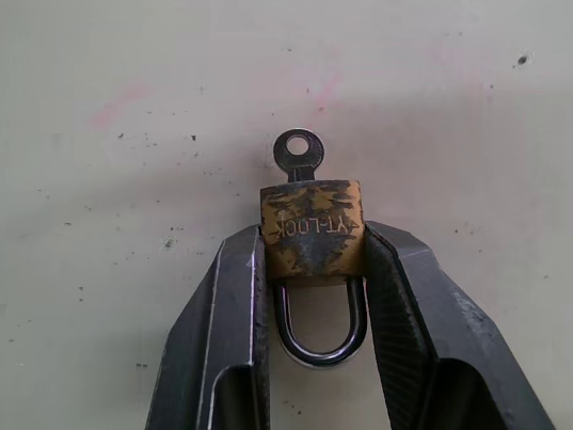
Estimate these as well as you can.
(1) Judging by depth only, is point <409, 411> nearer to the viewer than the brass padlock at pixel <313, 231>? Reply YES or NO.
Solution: YES.
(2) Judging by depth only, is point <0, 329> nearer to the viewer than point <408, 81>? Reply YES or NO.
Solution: YES.
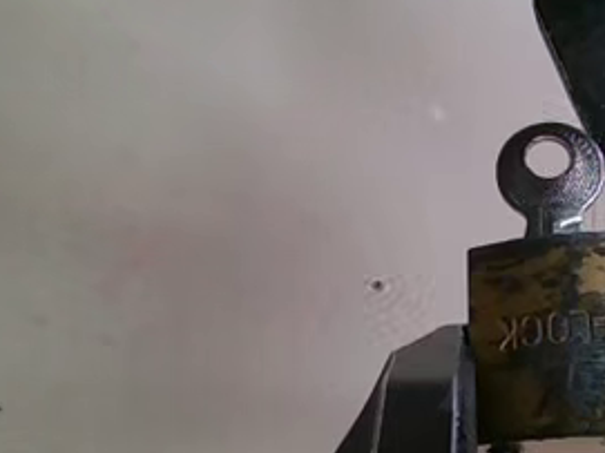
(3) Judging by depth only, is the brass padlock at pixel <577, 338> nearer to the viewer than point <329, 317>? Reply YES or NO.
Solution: YES.
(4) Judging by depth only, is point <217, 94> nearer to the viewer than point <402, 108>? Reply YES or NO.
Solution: YES.
